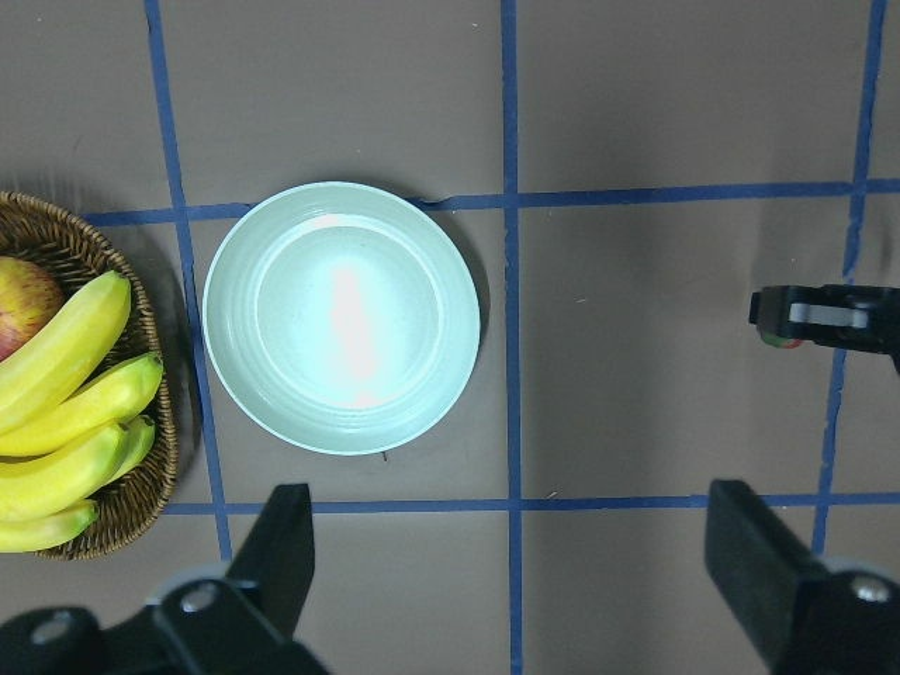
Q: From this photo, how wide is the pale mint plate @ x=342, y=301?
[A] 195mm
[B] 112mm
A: [A]
